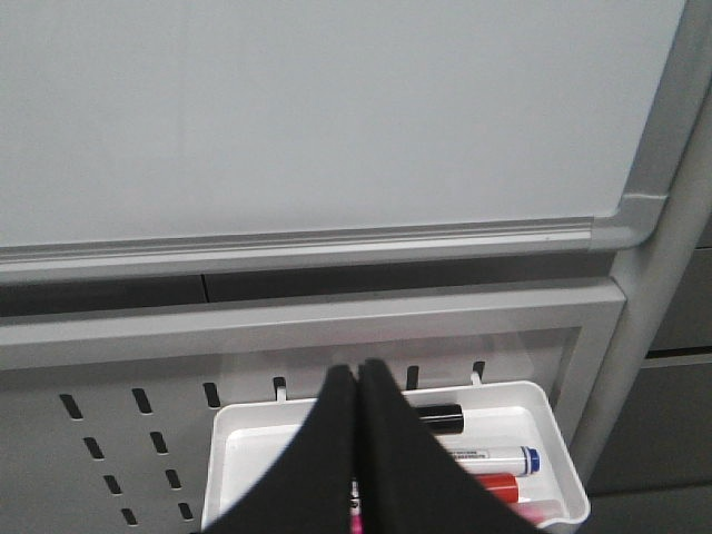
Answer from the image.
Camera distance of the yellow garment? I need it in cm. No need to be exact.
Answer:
This photo doesn't show any yellow garment.
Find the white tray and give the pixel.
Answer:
(239,427)
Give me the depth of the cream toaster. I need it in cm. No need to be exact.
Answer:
I can't see the cream toaster here.
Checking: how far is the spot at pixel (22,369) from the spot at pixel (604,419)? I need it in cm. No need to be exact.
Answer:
37 centimetres.
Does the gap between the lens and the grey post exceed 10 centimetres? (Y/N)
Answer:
Y.
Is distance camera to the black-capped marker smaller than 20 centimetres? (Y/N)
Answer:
N.
